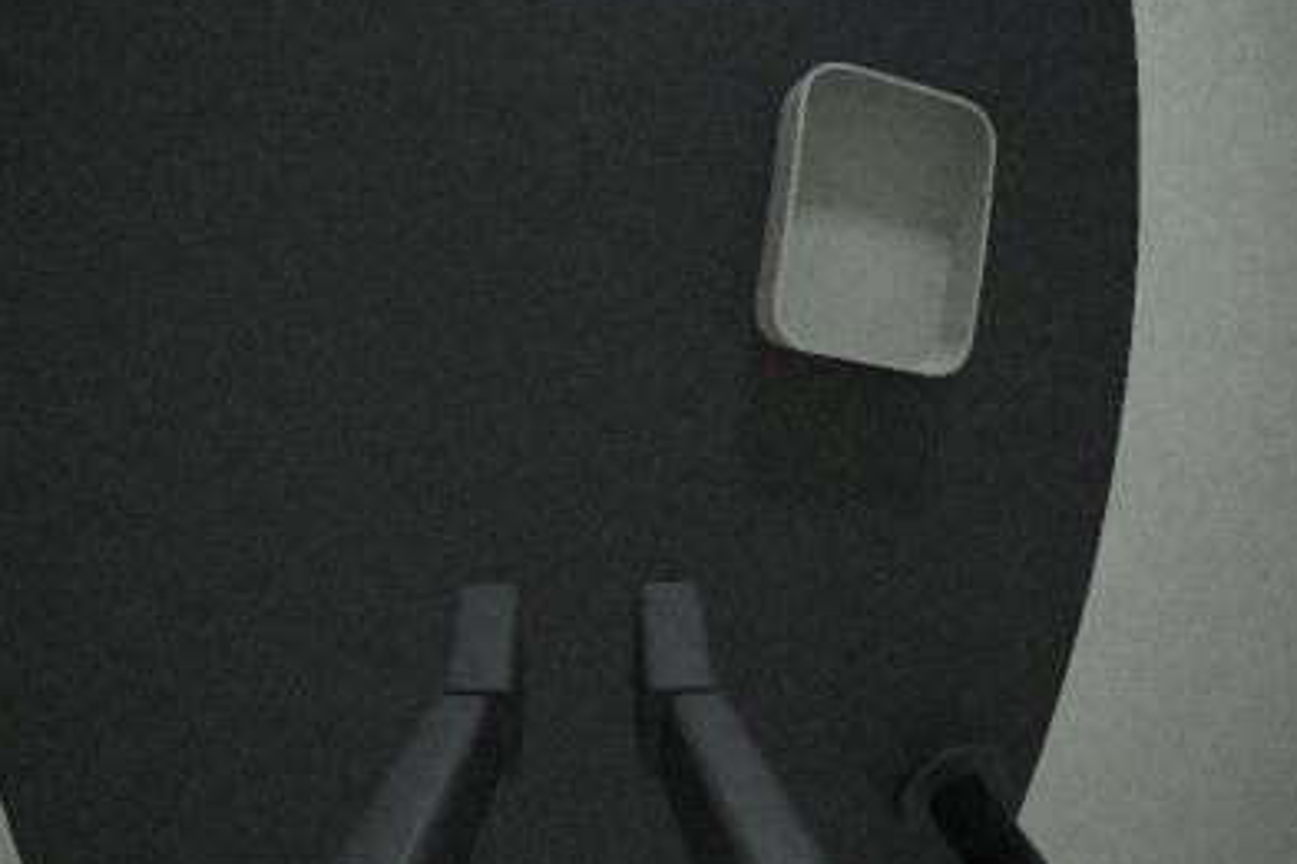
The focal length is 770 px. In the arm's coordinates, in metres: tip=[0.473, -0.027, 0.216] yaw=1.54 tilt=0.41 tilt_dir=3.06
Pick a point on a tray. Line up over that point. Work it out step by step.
Tray: pixel (878, 223)
Where the gripper would land: (565, 412)
Error right in the image ≈ 0.186 m
Error up in the image ≈ 0.114 m
Image right, in the arm's axes = (cos(yaw), sin(yaw)) = (cos(1.54), sin(1.54)) = (0.031, 1.000)
Image up, in the arm's axes = (-sin(yaw), cos(yaw)) = (-1.000, 0.031)
Move = error right × image right + error up × image up = 0.186 × (0.031, 1.000) + 0.114 × (-1.000, 0.031) = (-0.108, 0.190) m
Target = tip + move = (0.473, -0.027) + (-0.108, 0.190) = (0.365, 0.163) m
Length of the move = √((-0.108)² + 0.190²) = 0.219 m
Lined up before moving (within 0.02 m)? 0.219 ≥ 0.02, so no
